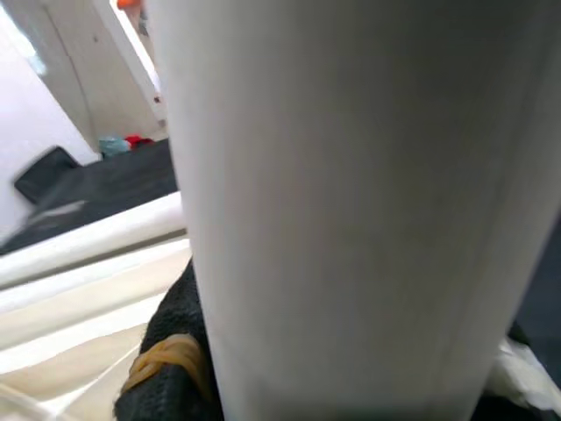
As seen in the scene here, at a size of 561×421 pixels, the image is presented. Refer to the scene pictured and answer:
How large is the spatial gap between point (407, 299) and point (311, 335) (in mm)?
15

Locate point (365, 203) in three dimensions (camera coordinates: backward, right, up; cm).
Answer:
(-4.4, 1.1, 0.0)

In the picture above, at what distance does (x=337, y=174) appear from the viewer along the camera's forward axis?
4.3cm

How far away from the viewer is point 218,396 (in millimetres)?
65

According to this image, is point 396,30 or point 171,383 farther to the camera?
point 171,383

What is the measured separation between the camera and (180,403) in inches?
2.29

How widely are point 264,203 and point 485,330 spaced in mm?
42

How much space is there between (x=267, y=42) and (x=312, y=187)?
0.057 feet

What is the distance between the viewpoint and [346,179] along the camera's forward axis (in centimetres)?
4.3

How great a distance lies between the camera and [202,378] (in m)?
0.063

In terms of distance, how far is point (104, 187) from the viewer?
2.798 feet

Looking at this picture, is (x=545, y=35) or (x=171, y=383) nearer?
(x=545, y=35)

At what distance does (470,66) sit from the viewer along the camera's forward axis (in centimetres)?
3.8

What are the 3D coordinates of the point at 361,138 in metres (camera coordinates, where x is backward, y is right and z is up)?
(-0.041, 0.009, 0.008)

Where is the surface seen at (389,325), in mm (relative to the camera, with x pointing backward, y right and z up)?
(-53, 16, -17)

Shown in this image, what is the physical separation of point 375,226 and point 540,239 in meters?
0.029

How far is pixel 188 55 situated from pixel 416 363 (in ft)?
0.187

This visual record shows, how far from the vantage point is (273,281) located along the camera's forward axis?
0.053 metres

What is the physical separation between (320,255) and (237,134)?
0.020 metres

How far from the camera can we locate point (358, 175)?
0.140 feet
